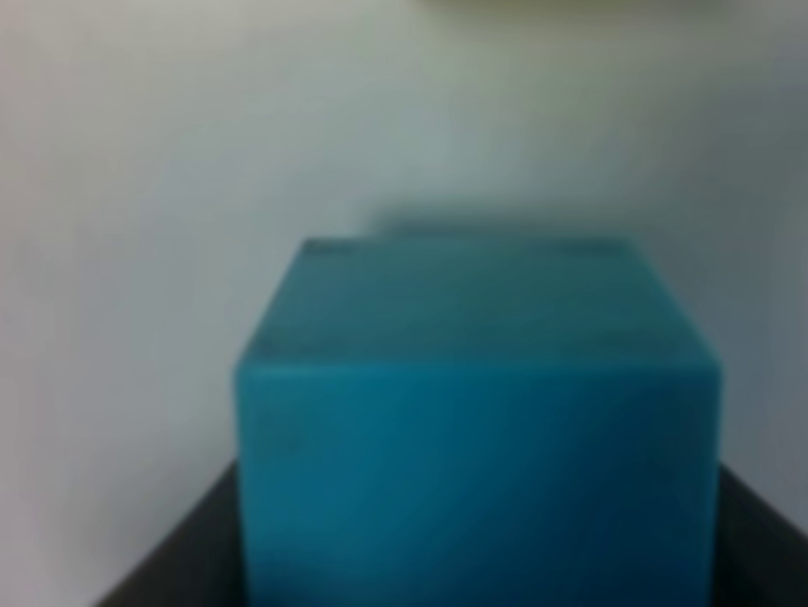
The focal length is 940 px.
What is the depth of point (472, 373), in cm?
8.9
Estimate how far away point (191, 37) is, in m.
0.128
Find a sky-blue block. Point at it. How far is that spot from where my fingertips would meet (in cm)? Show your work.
Where the fingertips would meet: pixel (445, 471), depth ≈ 12.0 cm
Sky-blue block: pixel (479, 417), depth ≈ 9.0 cm
Forward = object depth − fingertip depth = 9.0 − 12.0 = -3.0 cm
Right of the fingertips ≈ 0.3 cm
Down from the fingertips ≈ -1.3 cm
Total distance = √(forward² + right² + down²) = √((-3.0)² + 0.3² + (-1.3)²) = 3.3 cm
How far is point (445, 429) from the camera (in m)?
0.090
